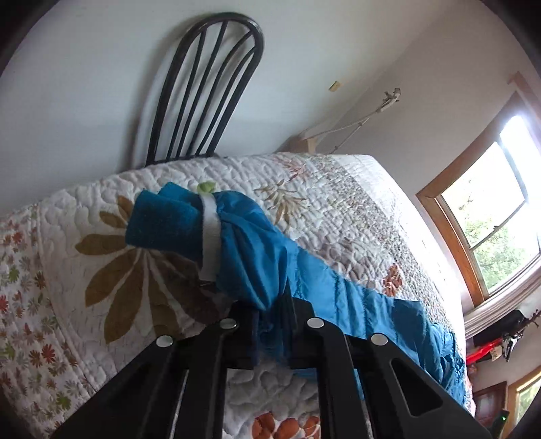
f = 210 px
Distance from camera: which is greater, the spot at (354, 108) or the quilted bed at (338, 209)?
The spot at (354, 108).
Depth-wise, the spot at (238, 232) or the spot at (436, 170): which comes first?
The spot at (238, 232).
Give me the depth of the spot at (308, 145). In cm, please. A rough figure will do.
156 cm.
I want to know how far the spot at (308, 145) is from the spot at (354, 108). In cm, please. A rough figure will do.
63 cm.
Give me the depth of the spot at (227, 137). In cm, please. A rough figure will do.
106 cm.
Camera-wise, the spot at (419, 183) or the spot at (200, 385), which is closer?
The spot at (200, 385).
